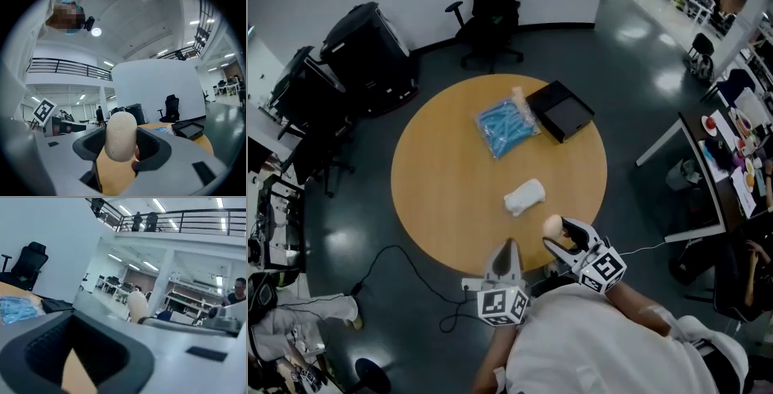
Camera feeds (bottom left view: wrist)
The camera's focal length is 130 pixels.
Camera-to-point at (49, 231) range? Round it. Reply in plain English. Maybe 181 cm.
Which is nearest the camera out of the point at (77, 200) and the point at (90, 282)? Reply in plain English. It's the point at (77, 200).
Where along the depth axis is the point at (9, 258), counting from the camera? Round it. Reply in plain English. That's 131 cm.
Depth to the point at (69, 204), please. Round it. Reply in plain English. The point at (69, 204) sits about 184 cm away.
